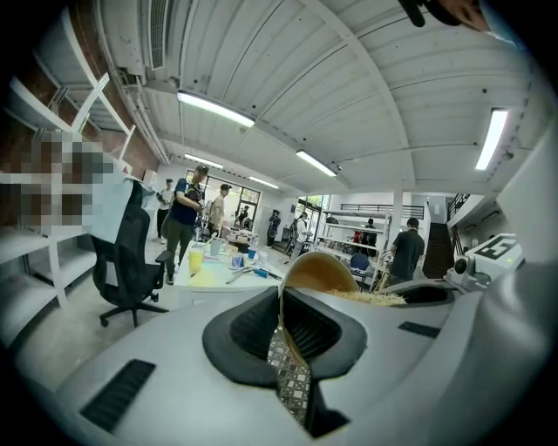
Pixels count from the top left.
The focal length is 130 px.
**Question:** The spot at [364, 267] from the bowl at [315, 272], distance (feet)? A rough figure will do.
**Answer:** around 10 ft

**Question:** depth from camera for the spot at [379, 218]
Answer in feet. A rough figure will do.
**Answer:** around 10 ft

**Question:** How far away does the spot at [217, 128] sit from the point where this was shot (feet)? A rough figure will do.
**Answer:** around 8 ft

**Question:** Measure the straight-line distance from the spot at [379, 218] to the spot at [217, 128]. Answer in feet. A rough figure will do.
**Answer:** around 15 ft

**Question:** ok so the bowl at [315, 272] and the spot at [364, 267], which one is further away from the camera in this shot
**Answer:** the spot at [364, 267]

**Question:** Check if the spot at [330, 303] is closer to camera than the spot at [329, 287]. Reply YES or NO.
**Answer:** YES

**Question:** How much distance separates the camera from the spot at [208, 189] (feet)? A rough figure will do.
**Answer:** around 15 ft

**Question:** I'd like to know the distance between the spot at [330, 303] and the spot at [208, 189]. Answer in feet. A rough figure will do.
**Answer:** around 18 ft

